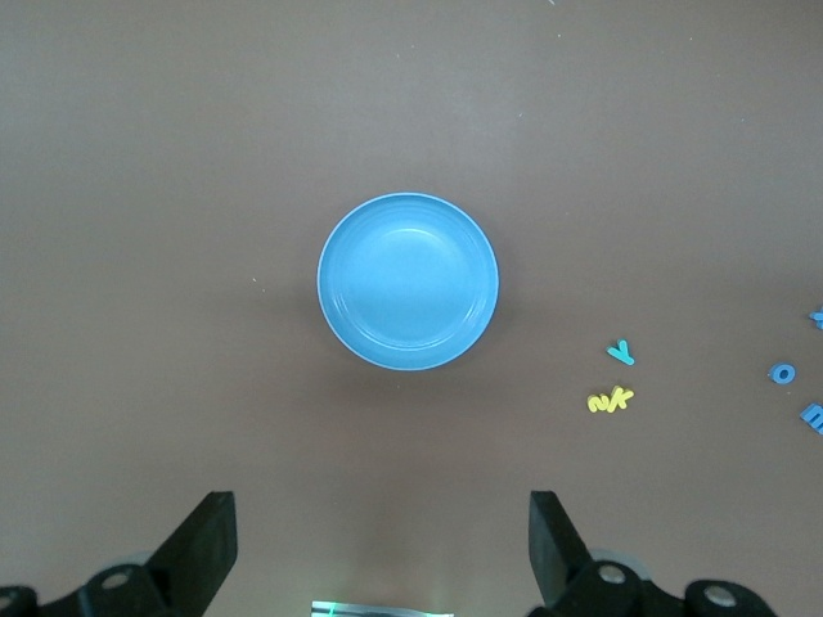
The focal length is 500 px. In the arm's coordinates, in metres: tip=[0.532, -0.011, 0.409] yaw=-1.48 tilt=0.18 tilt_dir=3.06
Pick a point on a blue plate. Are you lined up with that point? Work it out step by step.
Blue plate: pixel (406, 279)
Spot straight below the gripper: (417, 273)
Gap right in the image ~ -0.012 m
Gap up in the image ~ -0.007 m
Image right, in the arm's axes = (cos(yaw), sin(yaw)) = (cos(-1.48), sin(-1.48)) = (0.091, -0.996)
Image up, in the arm's axes = (-sin(yaw), cos(yaw)) = (0.996, 0.091)
Move = gap right * image right + gap up * image up = -0.012 * (0.091, -0.996) + (-0.007) * (0.996, 0.091) = (-0.008, 0.011) m
Target = tip + move = (0.532, -0.011) + (-0.008, 0.011) = (0.524, 0.000) m
Distance to move = sqrt((-0.008)**2 + 0.011**2) = 0.014 m
Lined up (within 0.02 m)? 0.014 < 0.02, so yes
